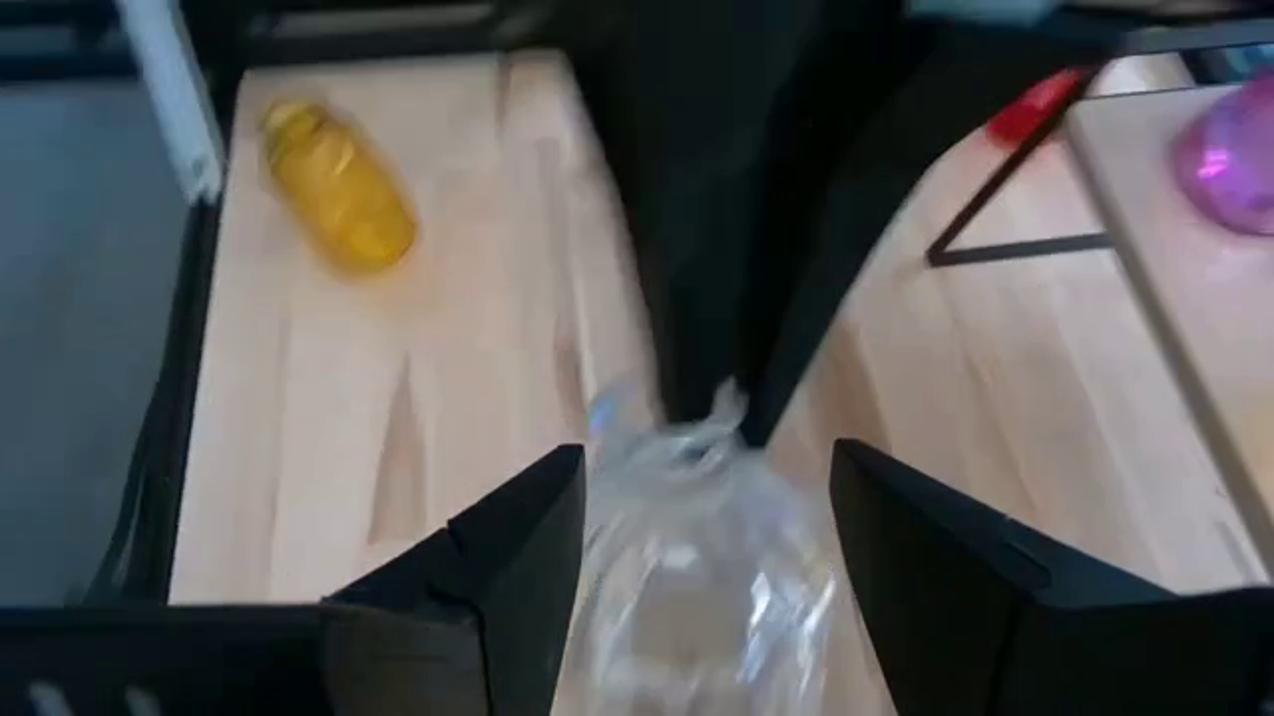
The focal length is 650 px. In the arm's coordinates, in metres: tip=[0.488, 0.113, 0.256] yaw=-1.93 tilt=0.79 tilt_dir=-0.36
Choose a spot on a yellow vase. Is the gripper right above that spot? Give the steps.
Yellow vase: at (333, 179)
Spot straight below the gripper: (669, 599)
Offset right in the image ≈ -0.182 m
Offset up in the image ≈ 0.205 m
Image right, in the arm's axes = (cos(yaw), sin(yaw)) = (cos(-1.93), sin(-1.93)) = (-0.352, -0.936)
Image up, in the arm's axes = (-sin(yaw), cos(yaw)) = (0.936, -0.352)
Move = offset right · image right + offset up · image up = -0.182 · (-0.352, -0.936) + 0.205 · (0.936, -0.352) = (0.256, 0.098) m
New position = tip + move = (0.488, 0.113) + (0.256, 0.098) = (0.744, 0.211) m
Distance to move = √(0.256² + 0.098²) = 0.274 m
Lined up (within 0.02 m)? 0.274 ≥ 0.02, so no
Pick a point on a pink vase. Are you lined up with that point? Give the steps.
Pink vase: at (1223, 150)
Spot straight below the gripper: (669, 599)
Offset right in the image ≈ 0.222 m
Offset up in the image ≈ 0.158 m
Image right, in the arm's axes = (cos(yaw), sin(yaw)) = (cos(-1.93), sin(-1.93)) = (-0.352, -0.936)
Image up, in the arm's axes = (-sin(yaw), cos(yaw)) = (0.936, -0.352)
Move = offset right · image right + offset up · image up = 0.222 · (-0.352, -0.936) + 0.158 · (0.936, -0.352) = (0.070, -0.263) m
New position = tip + move = (0.488, 0.113) + (0.070, -0.263) = (0.558, -0.150) m
Distance to move = √(0.070² + (-0.263)²) = 0.272 m
Lined up (within 0.02 m)? 0.272 ≥ 0.02, so no
